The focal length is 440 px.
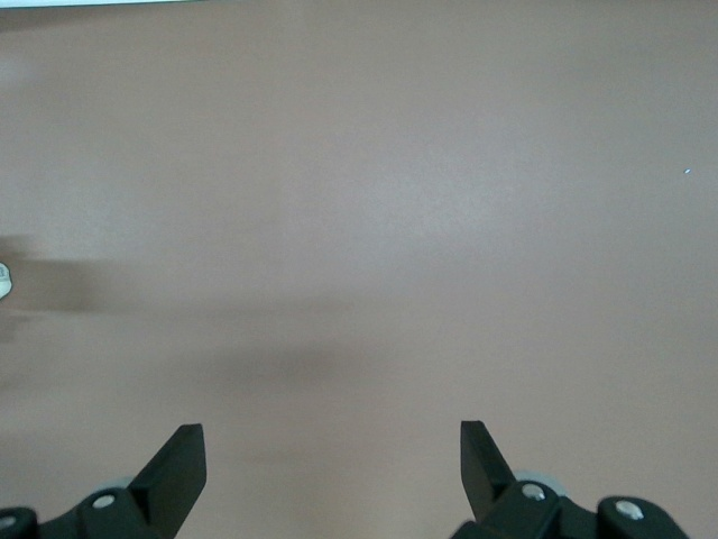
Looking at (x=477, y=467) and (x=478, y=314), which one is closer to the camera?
(x=477, y=467)

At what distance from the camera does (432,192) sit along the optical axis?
623 millimetres

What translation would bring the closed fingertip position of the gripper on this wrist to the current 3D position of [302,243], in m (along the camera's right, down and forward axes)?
(-0.075, -0.101, 0.468)

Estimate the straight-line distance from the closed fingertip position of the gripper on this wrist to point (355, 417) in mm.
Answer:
509

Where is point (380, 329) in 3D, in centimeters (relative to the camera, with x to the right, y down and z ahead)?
(2.8, 8.5, 63.8)

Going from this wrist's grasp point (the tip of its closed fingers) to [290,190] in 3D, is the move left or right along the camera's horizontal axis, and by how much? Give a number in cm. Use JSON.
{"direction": "left", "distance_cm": 9.2}

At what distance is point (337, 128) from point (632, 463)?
26.00 inches

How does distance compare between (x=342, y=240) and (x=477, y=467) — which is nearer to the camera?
(x=477, y=467)

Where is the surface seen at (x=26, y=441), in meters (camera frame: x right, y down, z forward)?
(-0.513, 0.261, 0.659)

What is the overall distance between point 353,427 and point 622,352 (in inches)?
16.20

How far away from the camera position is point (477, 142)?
2.023 ft

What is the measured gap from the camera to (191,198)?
630 mm

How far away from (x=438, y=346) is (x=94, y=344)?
513 mm

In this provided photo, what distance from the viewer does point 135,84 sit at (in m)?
0.620

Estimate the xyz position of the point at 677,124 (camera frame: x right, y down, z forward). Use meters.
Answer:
(0.446, -0.208, 0.608)

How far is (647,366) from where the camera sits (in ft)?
2.082

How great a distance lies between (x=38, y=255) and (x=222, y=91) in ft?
1.201

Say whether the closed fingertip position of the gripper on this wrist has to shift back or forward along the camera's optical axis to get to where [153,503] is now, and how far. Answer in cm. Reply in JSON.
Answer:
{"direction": "back", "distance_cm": 4.9}

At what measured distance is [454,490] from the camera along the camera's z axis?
65.3 centimetres

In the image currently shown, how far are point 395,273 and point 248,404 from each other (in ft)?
0.967

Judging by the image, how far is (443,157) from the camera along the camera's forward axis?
0.619 meters

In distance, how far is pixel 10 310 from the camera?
64.5 centimetres

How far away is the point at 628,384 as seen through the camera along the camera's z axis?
0.637 meters

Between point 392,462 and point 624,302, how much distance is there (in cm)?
41.6
